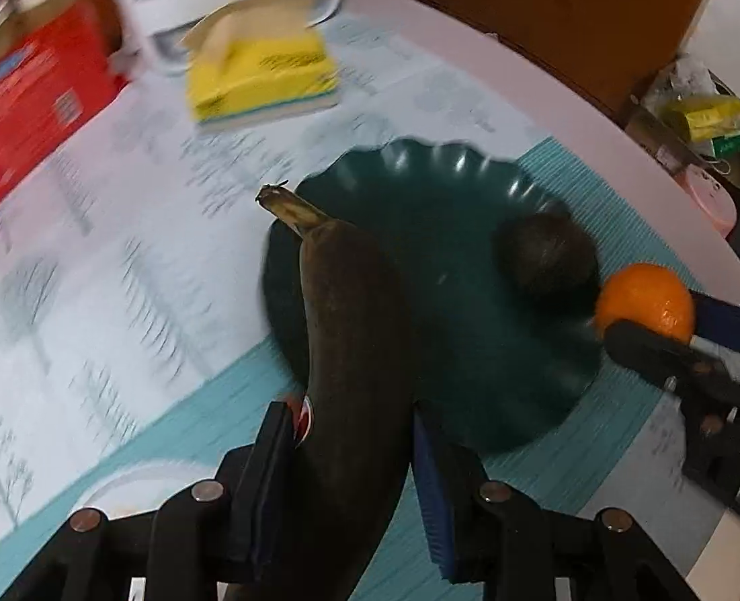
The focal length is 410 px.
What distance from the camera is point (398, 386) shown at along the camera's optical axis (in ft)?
0.367

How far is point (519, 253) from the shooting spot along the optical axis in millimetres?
260

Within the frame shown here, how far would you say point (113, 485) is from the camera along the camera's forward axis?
0.709 feet

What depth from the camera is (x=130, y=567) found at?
0.058 metres

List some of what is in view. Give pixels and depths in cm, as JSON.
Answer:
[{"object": "dark green scalloped plate", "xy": [447, 177], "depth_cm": 31.4}, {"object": "blackened banana", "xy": [347, 365], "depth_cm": 11.0}]

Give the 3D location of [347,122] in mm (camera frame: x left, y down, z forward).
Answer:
(19, -164, 356)

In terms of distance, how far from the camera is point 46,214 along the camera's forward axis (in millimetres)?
304

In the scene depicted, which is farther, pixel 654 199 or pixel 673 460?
pixel 654 199

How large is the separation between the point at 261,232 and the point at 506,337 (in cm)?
19.2

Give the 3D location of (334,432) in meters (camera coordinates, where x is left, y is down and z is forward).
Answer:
(0.009, 0.034, 0.101)

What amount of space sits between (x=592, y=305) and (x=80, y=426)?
0.373m

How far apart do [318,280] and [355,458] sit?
0.174 ft

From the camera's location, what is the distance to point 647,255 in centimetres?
31.5

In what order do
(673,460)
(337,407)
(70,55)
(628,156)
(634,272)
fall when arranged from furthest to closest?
(628,156) → (70,55) → (673,460) → (634,272) → (337,407)

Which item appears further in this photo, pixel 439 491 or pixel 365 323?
pixel 365 323

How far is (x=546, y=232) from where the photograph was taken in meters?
0.255

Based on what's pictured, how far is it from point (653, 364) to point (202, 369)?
9.91 inches

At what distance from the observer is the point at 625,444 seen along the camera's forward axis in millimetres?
245
